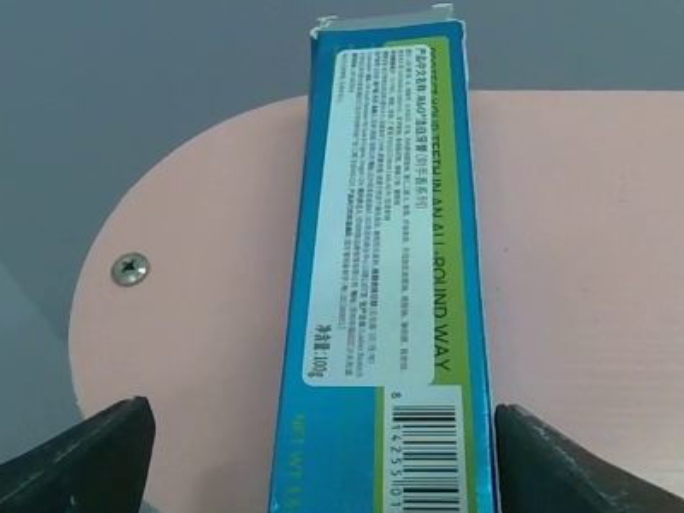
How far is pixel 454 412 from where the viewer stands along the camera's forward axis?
0.463ft

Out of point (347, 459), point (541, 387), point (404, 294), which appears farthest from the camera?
point (541, 387)

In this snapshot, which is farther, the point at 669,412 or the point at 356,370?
the point at 669,412

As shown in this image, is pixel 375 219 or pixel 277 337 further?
pixel 277 337

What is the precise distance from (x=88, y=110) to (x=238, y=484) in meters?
0.283

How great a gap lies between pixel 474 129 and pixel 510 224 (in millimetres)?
47

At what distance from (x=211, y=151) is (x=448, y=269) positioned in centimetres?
13.0

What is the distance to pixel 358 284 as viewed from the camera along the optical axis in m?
0.164

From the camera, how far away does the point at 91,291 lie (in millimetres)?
225

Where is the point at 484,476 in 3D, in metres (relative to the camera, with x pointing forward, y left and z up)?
(0.132, -0.029, -0.045)

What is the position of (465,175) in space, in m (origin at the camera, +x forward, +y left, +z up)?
(0.182, -0.034, 0.022)

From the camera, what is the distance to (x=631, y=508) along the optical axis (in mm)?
83

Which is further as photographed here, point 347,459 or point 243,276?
point 243,276

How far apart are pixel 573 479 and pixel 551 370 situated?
99mm

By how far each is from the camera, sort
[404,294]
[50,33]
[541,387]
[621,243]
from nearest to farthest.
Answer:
[404,294] < [541,387] < [621,243] < [50,33]

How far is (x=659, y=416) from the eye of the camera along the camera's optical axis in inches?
7.00

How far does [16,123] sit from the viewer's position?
0.381 meters

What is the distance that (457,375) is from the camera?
0.146 meters

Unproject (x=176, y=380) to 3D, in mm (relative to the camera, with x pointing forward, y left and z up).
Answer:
(201, 50, -38)

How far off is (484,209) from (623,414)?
0.082 m

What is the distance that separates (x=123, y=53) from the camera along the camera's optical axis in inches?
14.68

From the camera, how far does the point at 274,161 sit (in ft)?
0.827

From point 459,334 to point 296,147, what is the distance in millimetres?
126
